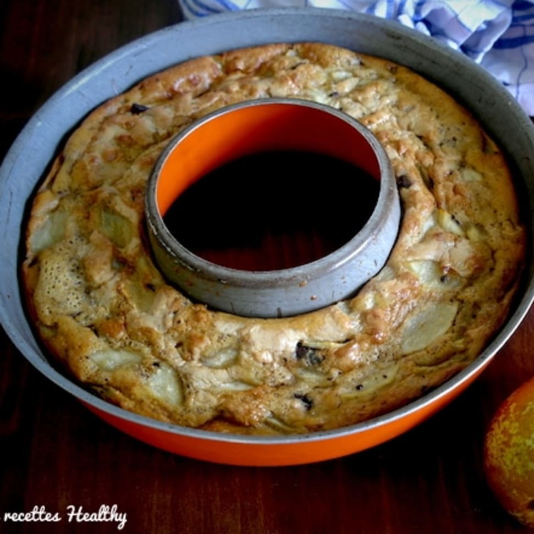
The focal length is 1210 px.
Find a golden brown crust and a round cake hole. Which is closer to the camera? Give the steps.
Golden brown crust: pixel (295, 351), depth ≈ 50.0 cm
Round cake hole: pixel (273, 210), depth ≈ 59.3 cm
Depths: 50.0 < 59.3
Closer: golden brown crust
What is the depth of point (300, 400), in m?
0.493
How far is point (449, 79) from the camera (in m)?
0.582
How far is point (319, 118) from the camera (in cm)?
54.1
